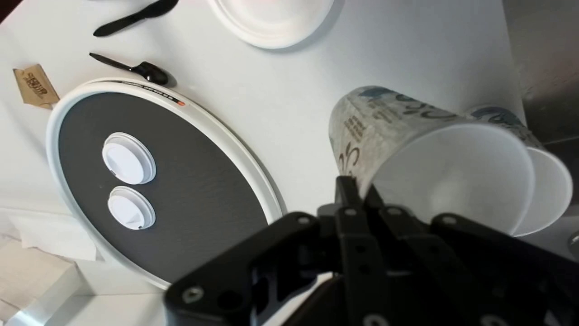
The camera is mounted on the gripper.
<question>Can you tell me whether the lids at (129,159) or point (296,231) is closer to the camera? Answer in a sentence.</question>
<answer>Depth-wise, of the lids at (129,159) and point (296,231), the nearer is point (296,231).</answer>
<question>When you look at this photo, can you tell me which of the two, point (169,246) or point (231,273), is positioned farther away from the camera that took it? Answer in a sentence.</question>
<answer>Given point (169,246) and point (231,273), the farther one from the lens is point (169,246).</answer>
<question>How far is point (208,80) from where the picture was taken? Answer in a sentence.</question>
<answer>The camera's distance to point (208,80) comes out to 0.437 m.</answer>
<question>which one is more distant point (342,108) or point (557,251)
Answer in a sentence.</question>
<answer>Depth comparison of point (342,108) and point (557,251): the farther is point (557,251).</answer>
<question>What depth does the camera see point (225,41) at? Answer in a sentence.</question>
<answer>The camera sees point (225,41) at a depth of 0.400 m.</answer>
